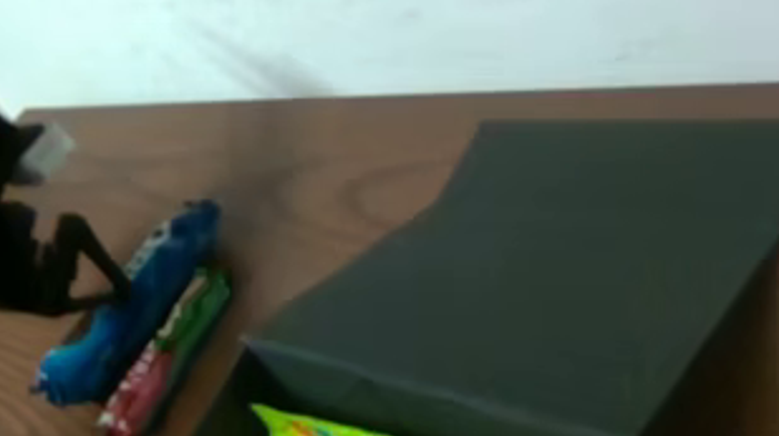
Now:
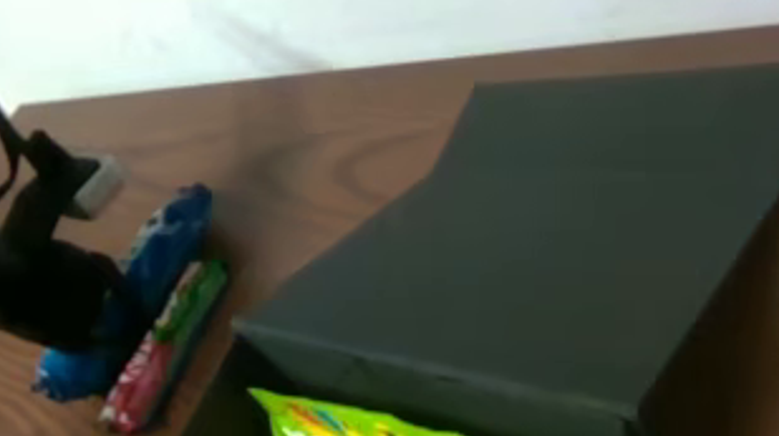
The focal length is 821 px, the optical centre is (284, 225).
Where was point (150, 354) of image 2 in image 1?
[151, 363]
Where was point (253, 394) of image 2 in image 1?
[255, 410]
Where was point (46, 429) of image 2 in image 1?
[41, 432]
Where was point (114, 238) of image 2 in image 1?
[119, 246]
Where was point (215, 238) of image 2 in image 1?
[221, 253]
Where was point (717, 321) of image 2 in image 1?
[709, 363]
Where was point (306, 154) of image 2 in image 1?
[312, 177]
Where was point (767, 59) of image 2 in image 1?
[767, 114]
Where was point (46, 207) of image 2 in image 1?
moved
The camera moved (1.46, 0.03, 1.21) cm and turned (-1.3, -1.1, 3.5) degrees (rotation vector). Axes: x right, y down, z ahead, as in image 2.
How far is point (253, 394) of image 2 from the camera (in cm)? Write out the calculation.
In image 1: (255, 410)
Lens distortion: small
With the camera's turn undone = (255, 410) rotated by (1.3, 1.1, -3.5) degrees = (282, 391)
Shift in x = 282 - 253 = 29 px
Pixels from centre = 282 - 284 = -2 px
Depth = (focal length * move right - pixels from centre * move ahead) / shift = (821 * 1.46 - (-2) * 1.21) / 29 = (1198.66 - (-2.42)) / 29 = 1201.08 / 29 = 41.4 cm
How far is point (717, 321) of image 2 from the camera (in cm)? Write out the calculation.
In image 1: (709, 363)
Lens distortion: small
With the camera's turn undone = (709, 363) rotated by (1.3, 1.1, -3.5) degrees = (735, 318)
Shift in x = 735 - 717 = 18 px
Pixels from centre = 735 - 284 = 451 px
Depth = (focal length * move right - pixels from centre * move ahead) / shift = (821 * 1.46 - 451 * 1.21) / 18 = (1198.66 - 545.71) / 18 = 652.95 / 18 = 36.3 cm
